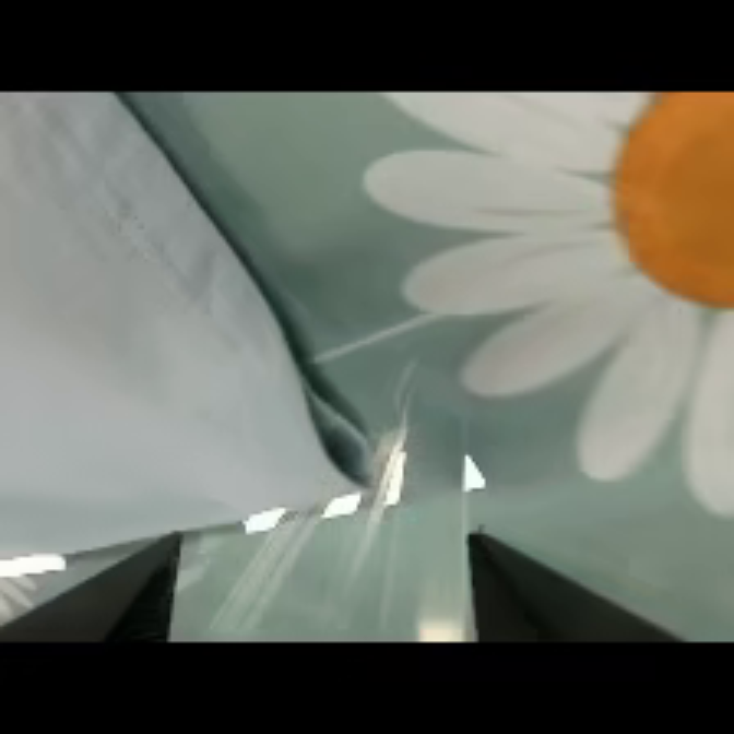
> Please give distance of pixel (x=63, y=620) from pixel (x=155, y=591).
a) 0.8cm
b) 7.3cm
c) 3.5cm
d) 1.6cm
c) 3.5cm
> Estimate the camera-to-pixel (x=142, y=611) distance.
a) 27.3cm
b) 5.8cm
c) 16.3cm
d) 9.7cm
c) 16.3cm
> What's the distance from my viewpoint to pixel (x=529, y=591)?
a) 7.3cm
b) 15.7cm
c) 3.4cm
b) 15.7cm
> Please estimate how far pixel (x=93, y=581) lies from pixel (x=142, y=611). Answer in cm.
1.3cm
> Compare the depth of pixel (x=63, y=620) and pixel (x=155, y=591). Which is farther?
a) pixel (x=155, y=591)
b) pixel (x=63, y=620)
a) pixel (x=155, y=591)
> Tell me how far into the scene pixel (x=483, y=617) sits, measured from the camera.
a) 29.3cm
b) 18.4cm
b) 18.4cm
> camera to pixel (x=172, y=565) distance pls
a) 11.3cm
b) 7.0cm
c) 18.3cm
c) 18.3cm
